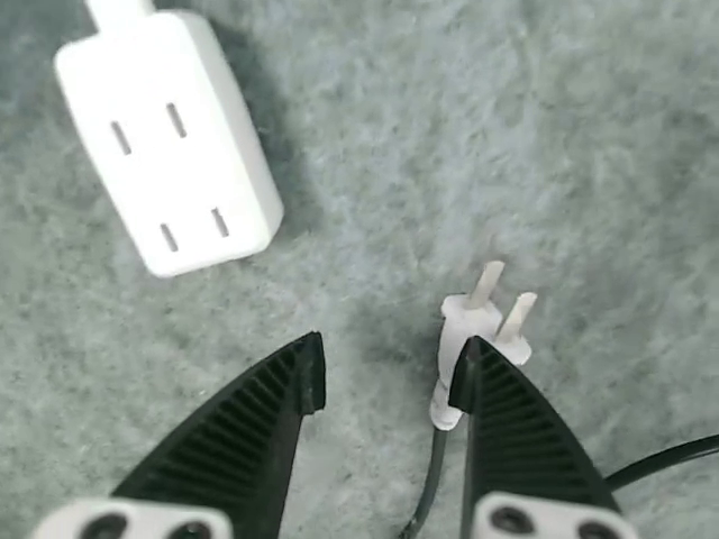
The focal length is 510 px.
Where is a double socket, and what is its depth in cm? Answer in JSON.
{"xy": [170, 139], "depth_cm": 9.9}
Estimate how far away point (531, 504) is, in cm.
7.6
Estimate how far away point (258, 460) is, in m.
0.090
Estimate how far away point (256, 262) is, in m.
0.133
